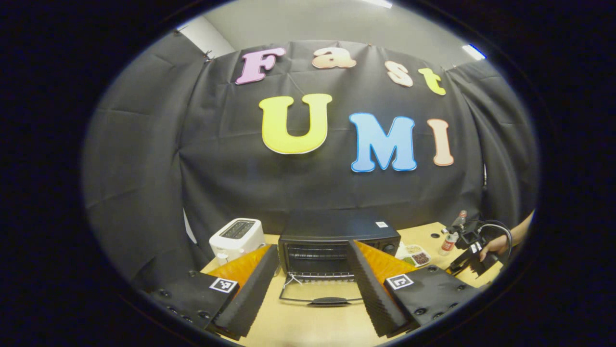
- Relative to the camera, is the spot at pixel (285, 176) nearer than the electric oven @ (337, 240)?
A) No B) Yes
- A
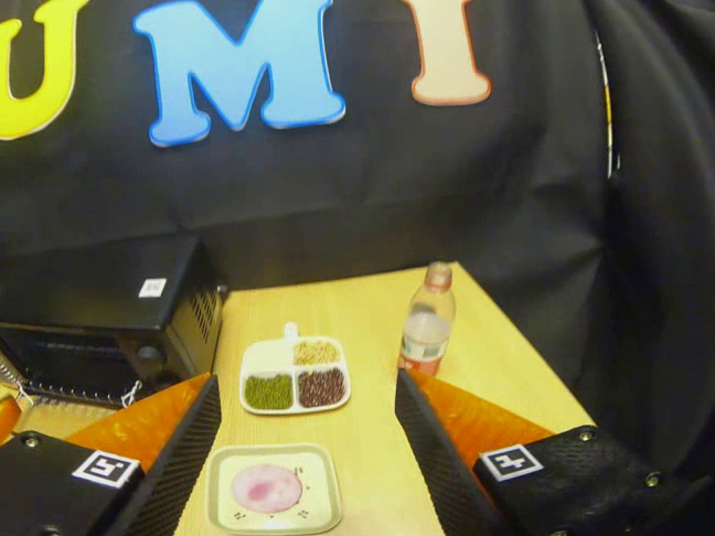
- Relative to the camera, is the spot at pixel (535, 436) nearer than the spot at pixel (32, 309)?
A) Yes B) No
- A
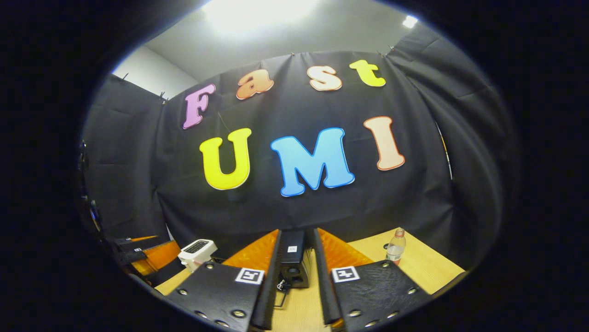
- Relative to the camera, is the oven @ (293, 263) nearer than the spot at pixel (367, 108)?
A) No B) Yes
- B
